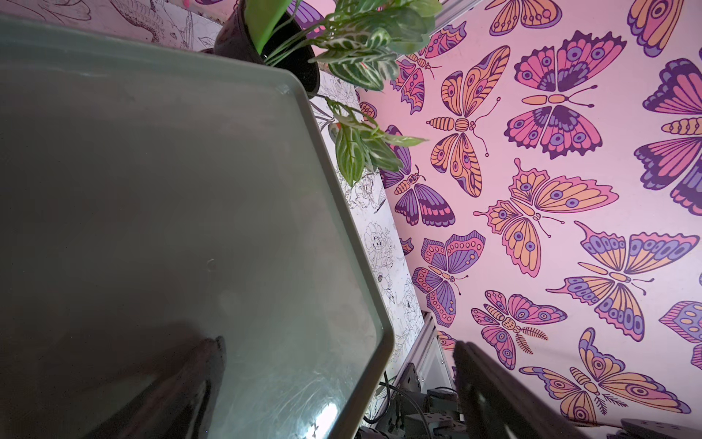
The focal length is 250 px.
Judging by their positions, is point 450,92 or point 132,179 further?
point 450,92

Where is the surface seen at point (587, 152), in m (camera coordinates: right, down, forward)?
(0.506, -0.120, 0.501)

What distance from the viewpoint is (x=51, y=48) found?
0.252 ft

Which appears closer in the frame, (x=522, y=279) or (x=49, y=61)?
(x=49, y=61)

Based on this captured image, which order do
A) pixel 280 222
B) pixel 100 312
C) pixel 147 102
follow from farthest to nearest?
pixel 280 222 → pixel 147 102 → pixel 100 312

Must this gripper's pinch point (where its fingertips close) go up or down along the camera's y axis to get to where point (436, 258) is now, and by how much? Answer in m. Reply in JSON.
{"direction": "down", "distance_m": 0.069}

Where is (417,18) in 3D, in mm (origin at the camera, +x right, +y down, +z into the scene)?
(63, -151, 200)

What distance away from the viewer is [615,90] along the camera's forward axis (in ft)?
1.519

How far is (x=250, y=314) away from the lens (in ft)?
0.360

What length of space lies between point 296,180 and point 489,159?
0.605 metres

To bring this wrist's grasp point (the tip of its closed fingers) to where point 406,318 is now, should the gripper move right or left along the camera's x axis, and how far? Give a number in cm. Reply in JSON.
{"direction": "right", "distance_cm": 17.1}

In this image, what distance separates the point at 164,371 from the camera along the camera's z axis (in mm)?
79

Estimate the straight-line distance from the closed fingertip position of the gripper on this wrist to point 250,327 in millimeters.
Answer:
42

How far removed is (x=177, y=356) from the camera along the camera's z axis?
0.083 meters

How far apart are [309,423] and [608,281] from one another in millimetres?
711

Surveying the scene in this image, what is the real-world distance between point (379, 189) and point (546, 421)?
0.643 meters

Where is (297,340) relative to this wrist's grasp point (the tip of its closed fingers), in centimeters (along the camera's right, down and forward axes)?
(-2.2, 1.0, 3.1)

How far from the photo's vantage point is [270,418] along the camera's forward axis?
10.7 cm

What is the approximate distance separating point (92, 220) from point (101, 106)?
0.038m

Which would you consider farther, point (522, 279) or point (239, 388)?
point (522, 279)

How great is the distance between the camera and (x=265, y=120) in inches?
5.60

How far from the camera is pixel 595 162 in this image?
0.498 meters

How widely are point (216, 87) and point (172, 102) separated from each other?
0.025 metres

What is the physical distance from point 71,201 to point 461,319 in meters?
0.825

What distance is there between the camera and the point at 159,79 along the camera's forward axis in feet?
0.335

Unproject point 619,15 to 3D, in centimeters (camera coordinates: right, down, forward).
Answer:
(50.2, -33.5, 44.2)

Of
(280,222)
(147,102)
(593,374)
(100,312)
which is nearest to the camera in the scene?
(100,312)
